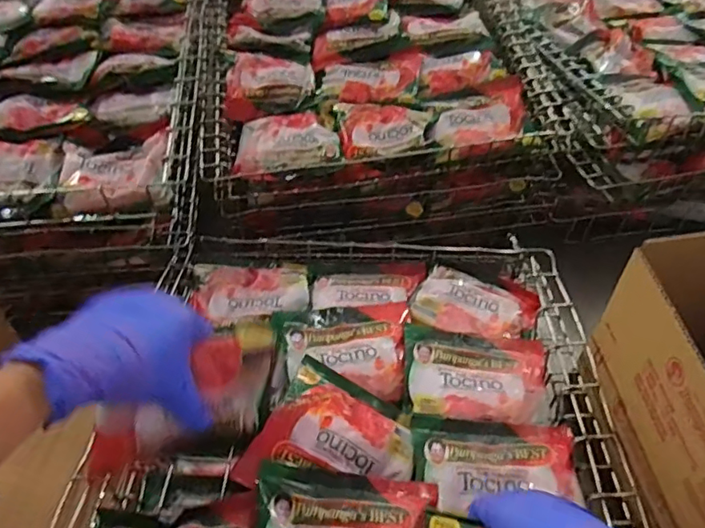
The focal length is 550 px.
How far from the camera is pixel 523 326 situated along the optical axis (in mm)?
615

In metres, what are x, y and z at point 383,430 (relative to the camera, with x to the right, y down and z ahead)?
(0.028, 0.152, 0.503)

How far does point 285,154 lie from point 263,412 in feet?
1.150

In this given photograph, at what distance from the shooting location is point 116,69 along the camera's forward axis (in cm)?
73.8

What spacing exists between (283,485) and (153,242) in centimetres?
35.6

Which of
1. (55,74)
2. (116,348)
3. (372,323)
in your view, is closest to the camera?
(116,348)

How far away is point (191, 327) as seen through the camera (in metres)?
0.411

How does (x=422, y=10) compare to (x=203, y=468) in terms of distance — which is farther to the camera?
(x=422, y=10)

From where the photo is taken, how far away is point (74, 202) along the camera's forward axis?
60.9 cm

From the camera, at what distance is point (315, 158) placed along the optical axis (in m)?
0.703

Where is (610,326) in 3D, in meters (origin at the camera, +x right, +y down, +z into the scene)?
(0.255, 0.061, 0.546)

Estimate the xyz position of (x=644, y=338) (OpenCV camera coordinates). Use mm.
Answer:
(255, 65, 483)

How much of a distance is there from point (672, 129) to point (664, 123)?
1.5 cm

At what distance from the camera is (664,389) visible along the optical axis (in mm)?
458

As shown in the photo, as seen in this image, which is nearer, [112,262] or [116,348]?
[116,348]

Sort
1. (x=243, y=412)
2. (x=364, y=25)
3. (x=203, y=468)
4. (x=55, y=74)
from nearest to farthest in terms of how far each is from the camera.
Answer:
(x=243, y=412), (x=203, y=468), (x=55, y=74), (x=364, y=25)

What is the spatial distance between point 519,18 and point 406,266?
16.62 inches

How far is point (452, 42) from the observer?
82.5 centimetres

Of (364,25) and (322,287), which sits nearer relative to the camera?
(322,287)

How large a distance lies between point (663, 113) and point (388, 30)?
1.325 ft

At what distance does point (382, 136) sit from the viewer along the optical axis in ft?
2.371

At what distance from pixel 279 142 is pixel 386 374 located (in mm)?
346

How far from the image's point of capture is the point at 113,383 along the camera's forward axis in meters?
0.353
